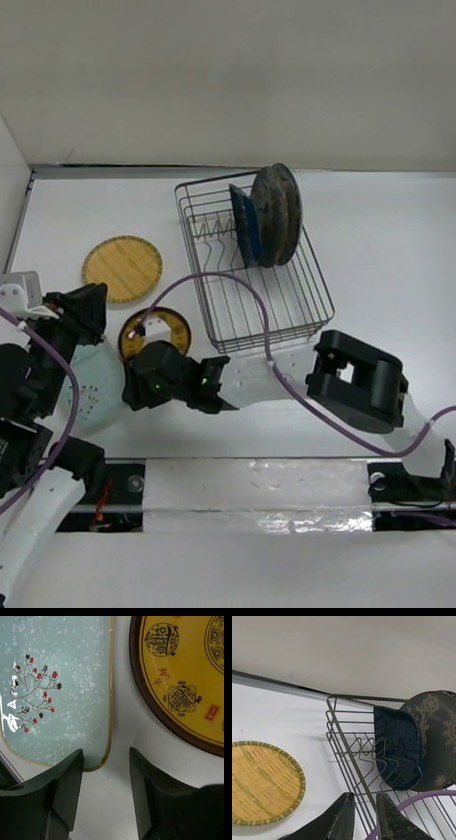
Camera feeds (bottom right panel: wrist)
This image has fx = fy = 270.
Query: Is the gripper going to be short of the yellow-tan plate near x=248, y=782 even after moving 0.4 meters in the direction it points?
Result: No
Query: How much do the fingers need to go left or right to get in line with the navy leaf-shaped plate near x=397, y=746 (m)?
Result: right 0.054
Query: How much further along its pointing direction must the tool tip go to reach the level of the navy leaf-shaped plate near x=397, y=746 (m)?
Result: 0.309
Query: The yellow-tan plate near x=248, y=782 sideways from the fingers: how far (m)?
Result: left 0.212
